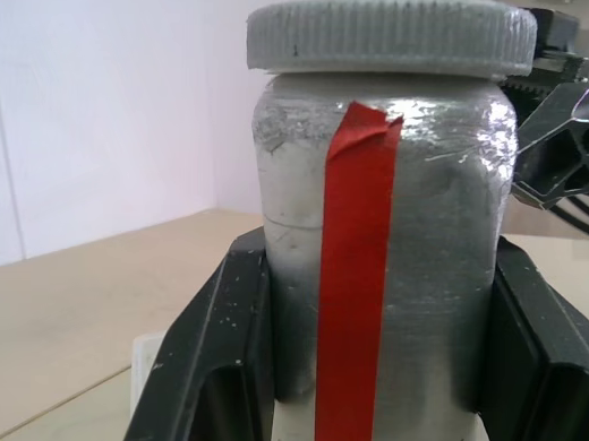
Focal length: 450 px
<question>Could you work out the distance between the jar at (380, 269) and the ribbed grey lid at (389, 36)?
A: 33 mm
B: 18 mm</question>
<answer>A</answer>
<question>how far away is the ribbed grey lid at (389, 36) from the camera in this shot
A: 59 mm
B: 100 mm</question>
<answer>A</answer>
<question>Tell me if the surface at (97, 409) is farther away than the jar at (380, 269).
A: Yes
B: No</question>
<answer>A</answer>
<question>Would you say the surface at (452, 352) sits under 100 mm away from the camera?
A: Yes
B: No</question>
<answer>A</answer>
